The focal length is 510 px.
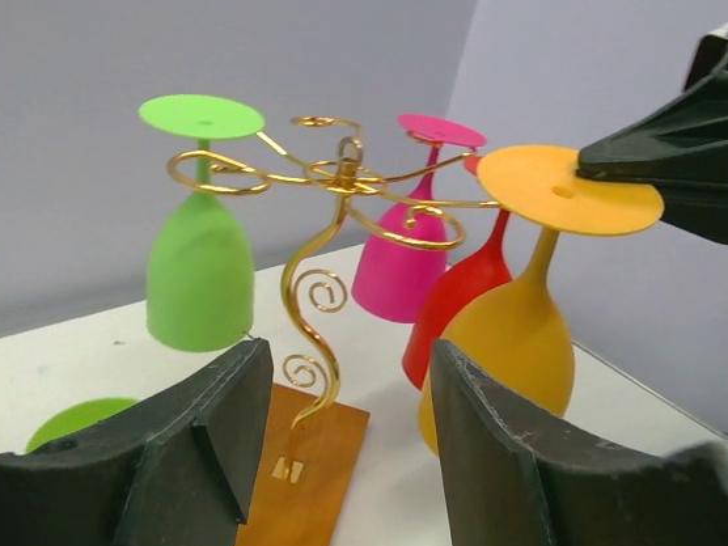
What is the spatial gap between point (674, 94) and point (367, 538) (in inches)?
26.86

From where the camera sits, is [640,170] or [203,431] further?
[640,170]

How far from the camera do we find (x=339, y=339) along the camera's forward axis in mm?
714

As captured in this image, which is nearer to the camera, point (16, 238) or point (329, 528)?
point (329, 528)

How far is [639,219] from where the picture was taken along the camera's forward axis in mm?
196

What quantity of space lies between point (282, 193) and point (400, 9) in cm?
33.3

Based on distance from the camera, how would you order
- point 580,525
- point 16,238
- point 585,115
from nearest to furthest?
point 580,525 < point 16,238 < point 585,115

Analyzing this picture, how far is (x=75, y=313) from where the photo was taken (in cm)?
69.2

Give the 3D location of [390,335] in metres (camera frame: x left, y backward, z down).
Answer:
(-0.039, -0.741, 0.091)

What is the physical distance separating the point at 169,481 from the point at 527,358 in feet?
0.687

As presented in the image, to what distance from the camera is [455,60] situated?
0.926m

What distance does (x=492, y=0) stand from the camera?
0.866m

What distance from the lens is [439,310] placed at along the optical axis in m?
0.377

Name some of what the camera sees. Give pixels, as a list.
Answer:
- gold wine glass rack (335, 178)

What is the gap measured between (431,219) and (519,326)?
7.84 inches

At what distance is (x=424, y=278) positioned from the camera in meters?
0.446

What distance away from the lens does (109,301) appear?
0.718 metres

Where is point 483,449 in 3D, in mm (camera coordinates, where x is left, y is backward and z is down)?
(-18, -77, 27)
